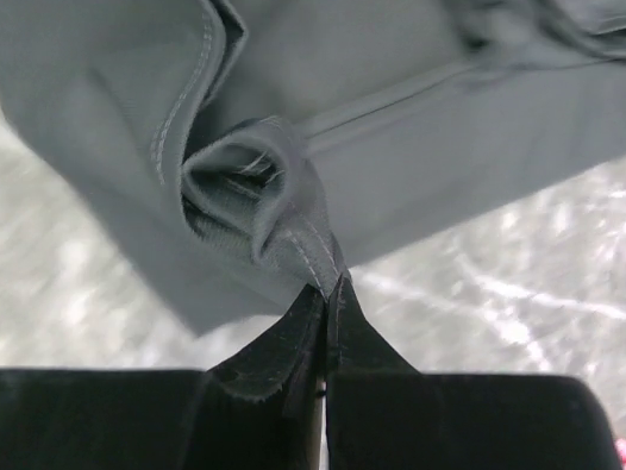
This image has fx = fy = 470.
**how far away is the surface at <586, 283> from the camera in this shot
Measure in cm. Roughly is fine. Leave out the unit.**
29

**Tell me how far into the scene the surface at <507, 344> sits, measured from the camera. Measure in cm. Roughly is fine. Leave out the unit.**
29

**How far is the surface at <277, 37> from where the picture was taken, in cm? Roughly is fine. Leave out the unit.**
23

